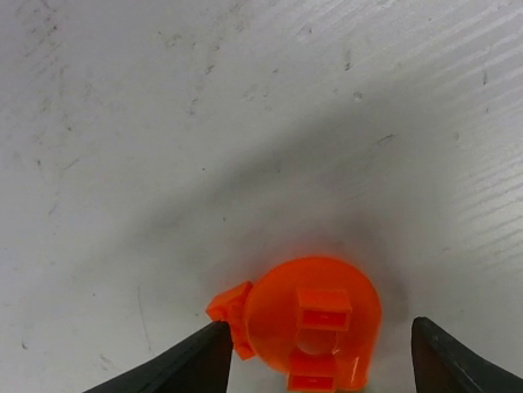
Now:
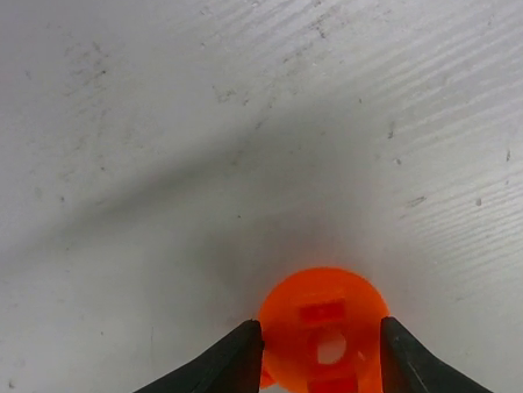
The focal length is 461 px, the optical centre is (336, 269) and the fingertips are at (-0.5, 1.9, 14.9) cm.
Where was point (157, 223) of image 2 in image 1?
[128, 183]
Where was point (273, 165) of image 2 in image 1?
[230, 111]
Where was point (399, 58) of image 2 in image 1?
out of view
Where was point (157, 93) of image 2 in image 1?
[107, 45]
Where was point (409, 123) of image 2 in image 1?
[367, 51]
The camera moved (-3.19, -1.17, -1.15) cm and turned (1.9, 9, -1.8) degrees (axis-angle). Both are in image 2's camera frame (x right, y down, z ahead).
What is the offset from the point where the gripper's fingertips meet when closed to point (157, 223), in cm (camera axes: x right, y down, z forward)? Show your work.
Same point in image 1: (128, 183)
Lens distortion: small
With the camera's turn undone = (128, 183) rotated by (-1.9, -9, 1.8) degrees = (38, 184)
Shift in x = 38 − 157 = -119 px
Pixels from centre = 38 − 336 = -298 px
Depth = (focal length × move right − pixels from centre × move ahead) ÷ shift = (461 × (-3.19) − (-298) × (-1.15)) ÷ (-119) = (-1470.59 − 342.7) ÷ (-119) = -1813.29 ÷ (-119) = 15.2 cm
Right of the camera = (x − centre x) × depth ÷ focal length = (157 − 336) × 15.2 ÷ 461 = -5.9 cm
Down from the camera = (y − centre y) × depth ÷ focal length = (223 − 269) × 15.2 ÷ 461 = -1.5 cm
From the fingertips = (right, down, depth) − fingertips = (-5.9, -1.5, 15.2) − (-0.5, 1.9, 14.9) = (-5.4, -3.4, 0.3) cm
Between the fingers? no
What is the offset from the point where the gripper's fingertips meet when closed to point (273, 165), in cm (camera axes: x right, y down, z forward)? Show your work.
Same point in image 1: (230, 111)
Lens distortion: small
With the camera's turn undone = (230, 111) rotated by (-1.9, -9, 1.8) degrees = (157, 116)
Shift in x = 157 − 273 = -116 px
Pixels from centre = 157 − 336 = -179 px
Depth = (focal length × move right − pixels from centre × move ahead) ÷ shift = (461 × (-3.19) − (-179) × (-1.15)) ÷ (-116) = (-1470.59 − 205.85) ÷ (-116) = -1676.44 ÷ (-116) = 14.5 cm
Right of the camera = (x − centre x) × depth ÷ focal length = (273 − 336) × 14.5 ÷ 461 = -2.0 cm
Down from the camera = (y − centre y) × depth ÷ focal length = (165 − 269) × 14.5 ÷ 461 = -3.3 cm
From the fingertips = (right, down, depth) − fingertips = (-2.0, -3.3, 14.5) − (-0.5, 1.9, 14.9) = (-1.5, -5.2, -0.4) cm
Between the fingers? no
